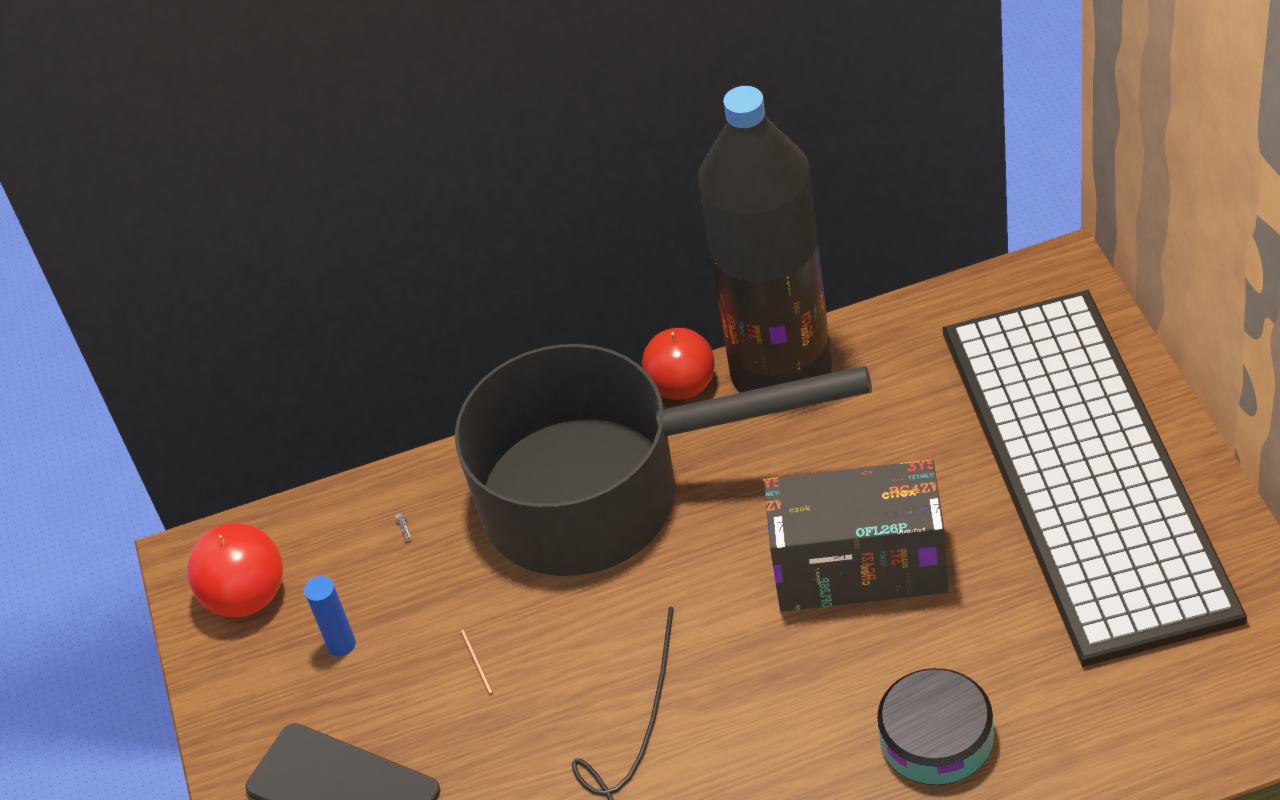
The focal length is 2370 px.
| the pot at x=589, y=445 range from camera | 200 cm |
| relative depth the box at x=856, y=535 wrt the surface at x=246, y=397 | -46 cm |
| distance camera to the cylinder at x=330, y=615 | 186 cm |
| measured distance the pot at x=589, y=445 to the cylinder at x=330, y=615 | 28 cm |
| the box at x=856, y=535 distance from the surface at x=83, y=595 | 136 cm |
